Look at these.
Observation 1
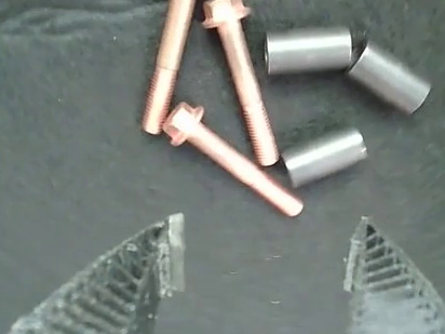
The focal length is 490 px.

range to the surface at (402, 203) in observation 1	23 cm
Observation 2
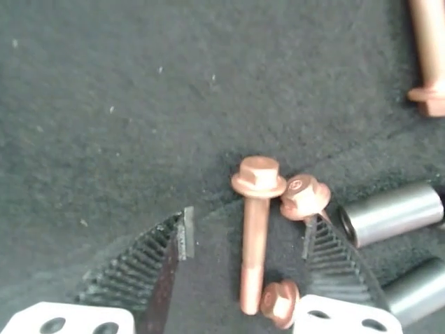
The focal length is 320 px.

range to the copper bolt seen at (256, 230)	12 cm
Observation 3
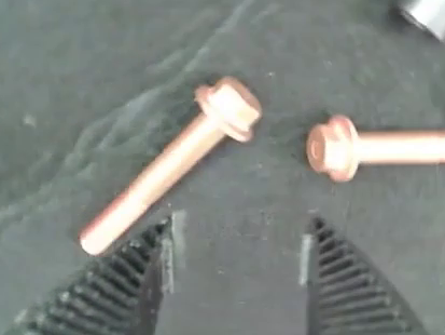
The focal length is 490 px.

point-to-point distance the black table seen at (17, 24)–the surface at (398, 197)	14 cm
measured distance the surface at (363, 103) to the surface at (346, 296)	8 cm
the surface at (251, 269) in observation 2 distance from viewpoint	13 cm
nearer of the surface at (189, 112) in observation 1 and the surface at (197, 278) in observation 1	the surface at (189, 112) in observation 1
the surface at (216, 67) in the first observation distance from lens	21 cm
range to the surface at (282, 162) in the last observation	16 cm
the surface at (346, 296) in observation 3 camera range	10 cm
